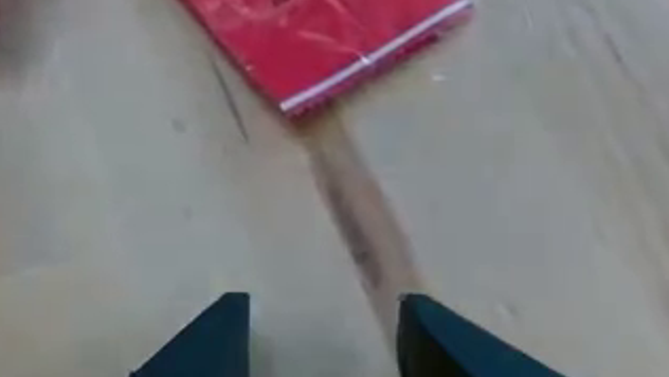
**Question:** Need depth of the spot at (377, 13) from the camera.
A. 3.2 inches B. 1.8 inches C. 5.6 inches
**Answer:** C

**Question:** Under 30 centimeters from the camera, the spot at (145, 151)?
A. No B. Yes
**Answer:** B

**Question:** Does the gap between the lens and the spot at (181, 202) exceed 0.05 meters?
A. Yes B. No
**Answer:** A

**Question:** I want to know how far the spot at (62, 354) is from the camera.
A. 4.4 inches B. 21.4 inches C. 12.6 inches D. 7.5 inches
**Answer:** A

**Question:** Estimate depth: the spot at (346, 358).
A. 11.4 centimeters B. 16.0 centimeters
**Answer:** A

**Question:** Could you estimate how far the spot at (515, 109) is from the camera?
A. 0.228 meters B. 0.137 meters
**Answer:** B

